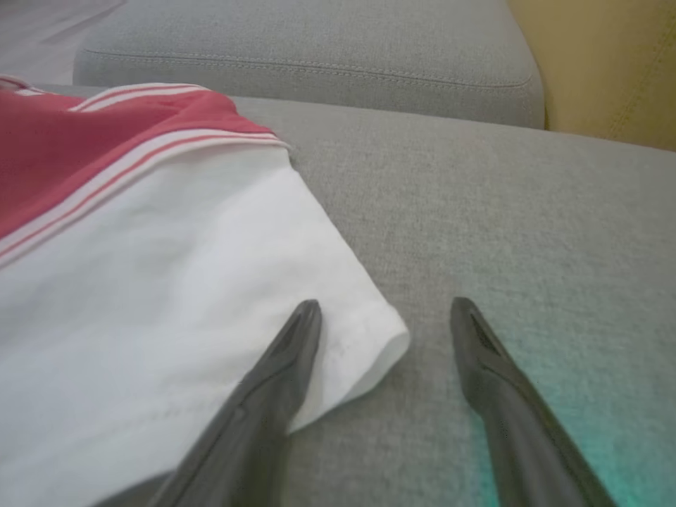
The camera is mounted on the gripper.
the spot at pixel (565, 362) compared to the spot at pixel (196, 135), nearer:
the spot at pixel (565, 362)
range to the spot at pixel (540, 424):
2 inches
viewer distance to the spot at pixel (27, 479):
3 inches
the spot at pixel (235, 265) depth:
4 inches
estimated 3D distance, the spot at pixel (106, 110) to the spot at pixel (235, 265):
4 inches
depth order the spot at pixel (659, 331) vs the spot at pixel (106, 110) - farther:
the spot at pixel (106, 110)
